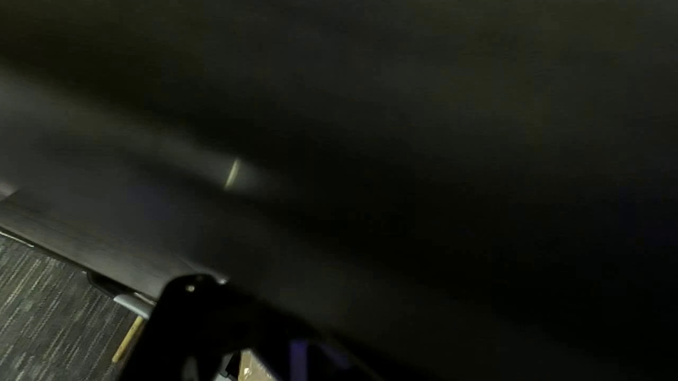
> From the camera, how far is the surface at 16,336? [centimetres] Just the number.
149.4
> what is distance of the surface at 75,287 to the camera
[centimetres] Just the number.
155.3
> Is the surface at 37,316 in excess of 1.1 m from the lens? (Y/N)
Y
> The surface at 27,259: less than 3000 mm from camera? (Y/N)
Y
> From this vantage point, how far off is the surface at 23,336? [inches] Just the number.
58.7
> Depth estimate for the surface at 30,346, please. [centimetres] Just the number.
147.1
